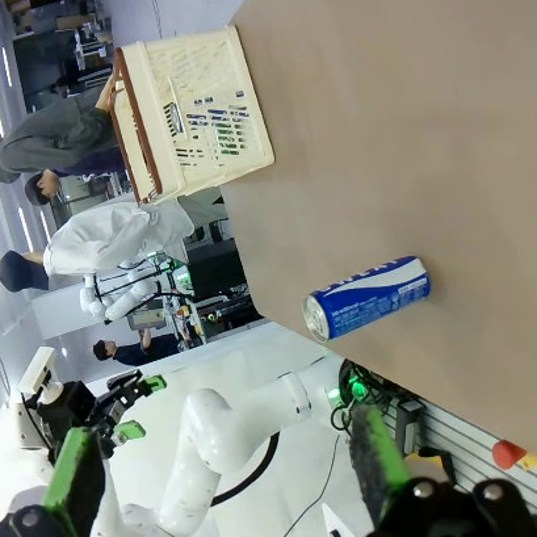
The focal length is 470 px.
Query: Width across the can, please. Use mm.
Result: roughly 52 mm
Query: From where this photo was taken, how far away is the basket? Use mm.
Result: Its depth is about 713 mm.
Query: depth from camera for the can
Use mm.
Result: Roughly 460 mm.
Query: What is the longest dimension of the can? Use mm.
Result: close to 140 mm
